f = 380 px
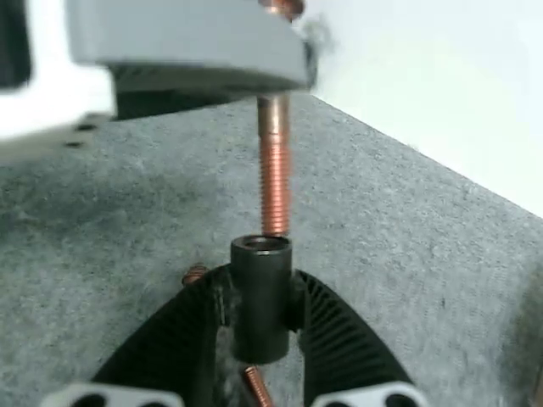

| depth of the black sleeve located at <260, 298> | 11.3cm. |
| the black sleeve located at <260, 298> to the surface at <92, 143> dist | 28.8cm. |
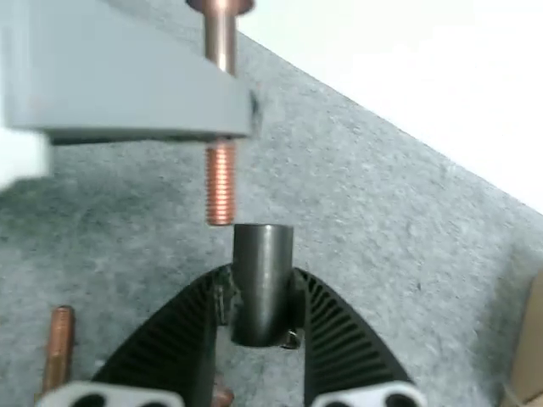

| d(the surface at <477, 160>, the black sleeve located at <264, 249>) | 38.7cm. |
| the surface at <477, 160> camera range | 42.1cm. |
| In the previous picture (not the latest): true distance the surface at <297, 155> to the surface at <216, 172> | 9.6cm. |
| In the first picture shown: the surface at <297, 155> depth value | 40.1cm. |
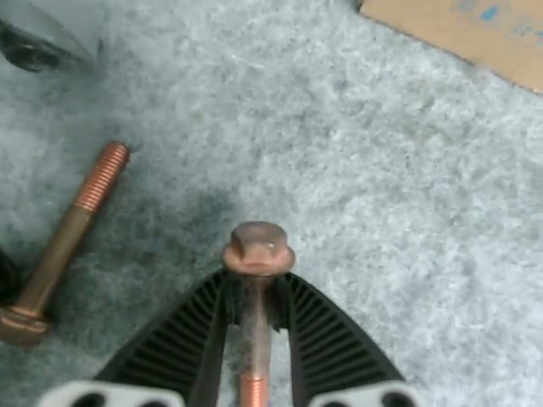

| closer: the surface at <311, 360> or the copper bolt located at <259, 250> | The surface at <311, 360>. |
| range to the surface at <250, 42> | 16.0cm. |
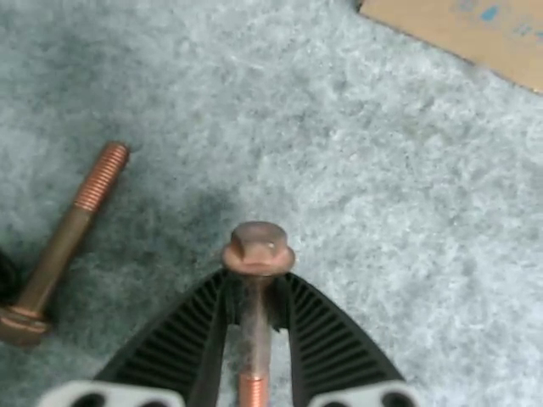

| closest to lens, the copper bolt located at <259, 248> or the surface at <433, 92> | The copper bolt located at <259, 248>. |
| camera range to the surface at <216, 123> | 15.0cm. |
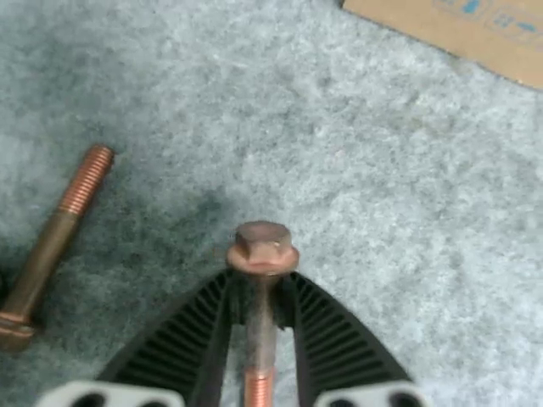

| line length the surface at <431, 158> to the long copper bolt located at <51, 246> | 14.5cm. |
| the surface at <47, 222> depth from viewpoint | 13.2cm. |
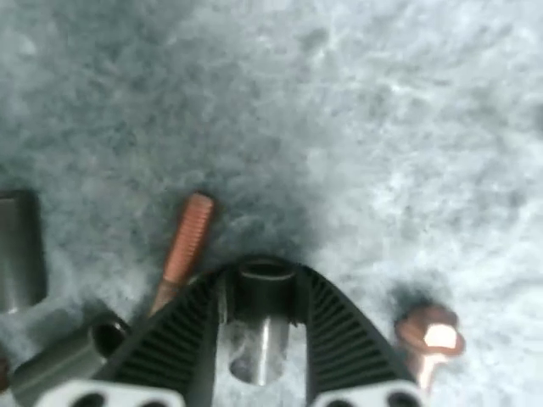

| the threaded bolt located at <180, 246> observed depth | 11.4cm. |
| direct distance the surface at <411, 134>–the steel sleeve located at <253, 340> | 7.4cm. |
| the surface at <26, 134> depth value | 11.5cm. |
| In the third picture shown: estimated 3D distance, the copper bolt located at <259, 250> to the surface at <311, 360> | 3.4cm. |
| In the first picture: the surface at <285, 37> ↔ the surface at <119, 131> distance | 31.6cm. |
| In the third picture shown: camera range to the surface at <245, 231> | 11.4cm. |
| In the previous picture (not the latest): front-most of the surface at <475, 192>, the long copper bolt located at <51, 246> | The long copper bolt located at <51, 246>. |
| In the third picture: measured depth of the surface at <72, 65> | 15.0cm. |
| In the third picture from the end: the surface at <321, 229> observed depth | 14.5cm. |
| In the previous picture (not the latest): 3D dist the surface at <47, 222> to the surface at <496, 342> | 16.6cm. |
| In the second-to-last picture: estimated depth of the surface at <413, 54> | 16.7cm. |
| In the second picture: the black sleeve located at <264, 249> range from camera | 10.8cm. |
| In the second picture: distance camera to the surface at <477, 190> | 39.5cm. |
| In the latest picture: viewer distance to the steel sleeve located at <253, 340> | 10.9cm. |
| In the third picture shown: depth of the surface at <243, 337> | 11.6cm. |
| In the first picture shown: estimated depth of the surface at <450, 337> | 25.7cm. |
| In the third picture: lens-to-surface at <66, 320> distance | 13.1cm. |
